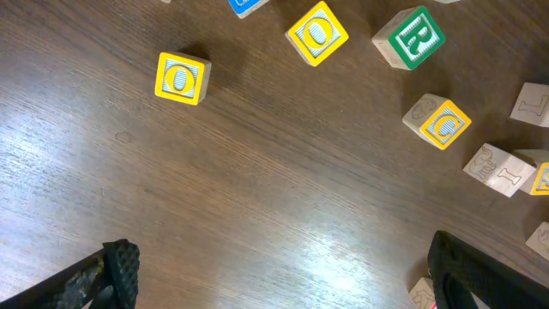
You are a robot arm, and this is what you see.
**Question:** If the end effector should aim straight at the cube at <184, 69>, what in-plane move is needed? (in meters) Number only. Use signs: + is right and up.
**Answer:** (-0.061, +0.041)

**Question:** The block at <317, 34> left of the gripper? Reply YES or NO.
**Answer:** NO.

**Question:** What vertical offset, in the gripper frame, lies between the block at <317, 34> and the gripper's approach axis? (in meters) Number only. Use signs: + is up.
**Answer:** +0.063

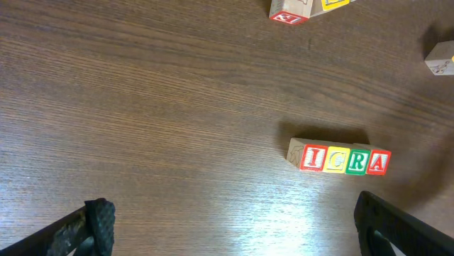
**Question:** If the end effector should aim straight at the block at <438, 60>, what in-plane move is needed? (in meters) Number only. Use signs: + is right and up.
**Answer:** (+0.264, +0.023)

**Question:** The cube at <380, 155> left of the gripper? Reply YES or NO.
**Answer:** NO.

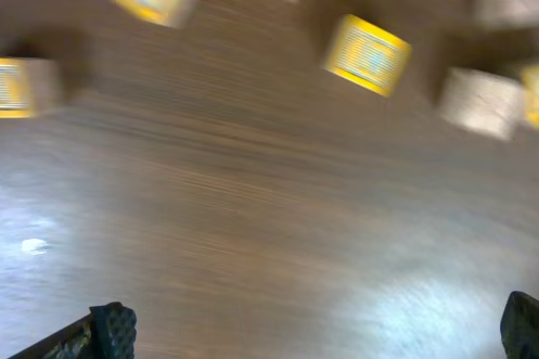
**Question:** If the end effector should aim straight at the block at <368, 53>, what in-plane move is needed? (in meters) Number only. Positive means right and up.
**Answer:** (+0.033, +0.058)

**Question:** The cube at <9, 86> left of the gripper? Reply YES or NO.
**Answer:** YES.

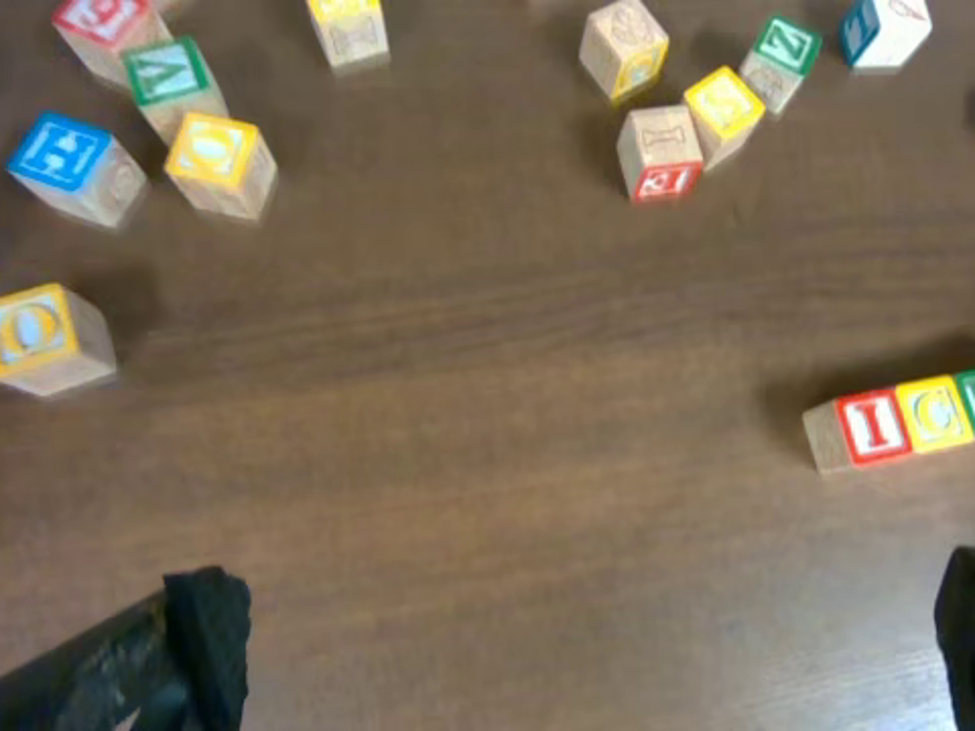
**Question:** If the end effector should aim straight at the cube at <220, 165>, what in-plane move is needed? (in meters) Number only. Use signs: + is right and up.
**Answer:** (-0.146, +0.027)

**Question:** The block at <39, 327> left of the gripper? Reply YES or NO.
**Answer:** YES.

